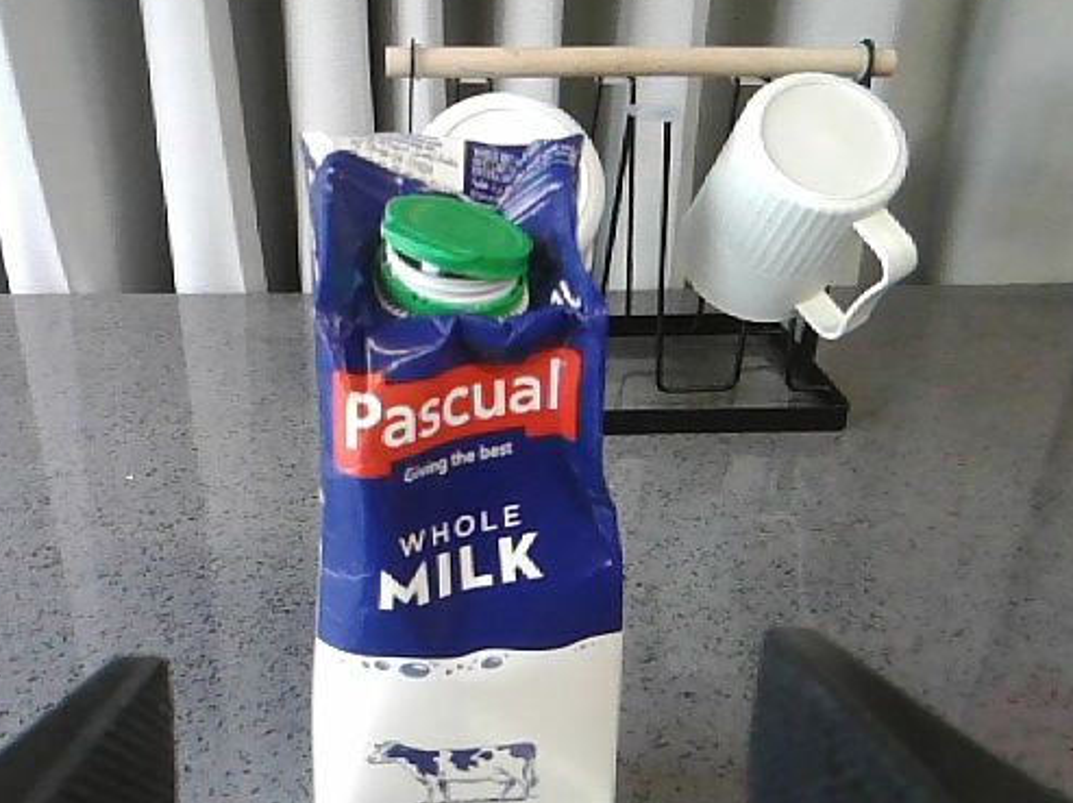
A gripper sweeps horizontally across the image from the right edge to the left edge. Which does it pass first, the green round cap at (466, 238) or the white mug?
the white mug
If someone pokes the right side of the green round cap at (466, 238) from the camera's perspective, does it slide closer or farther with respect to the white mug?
farther
